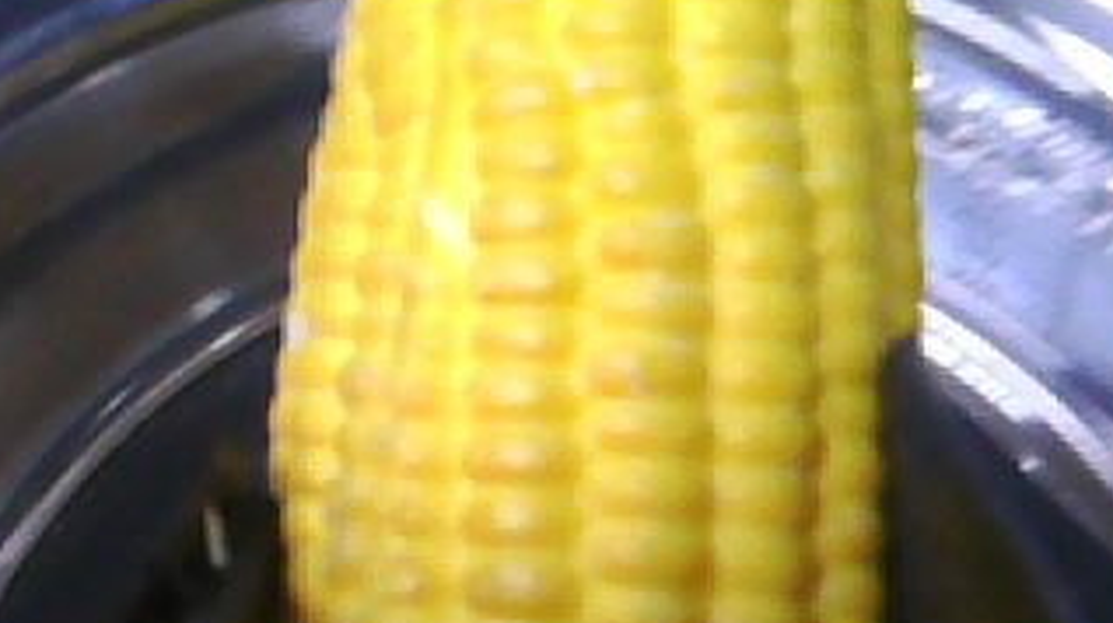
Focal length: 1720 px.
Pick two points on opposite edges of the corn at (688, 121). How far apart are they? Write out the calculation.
Actual size ≈ 3.7 cm
Endpoints: (325, 119), (910, 123)
Size in the image = √((910 − 325)² + (123 − 119)²) = 585 px
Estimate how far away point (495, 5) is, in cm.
10.2
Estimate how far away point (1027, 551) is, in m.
0.08
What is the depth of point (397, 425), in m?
0.09
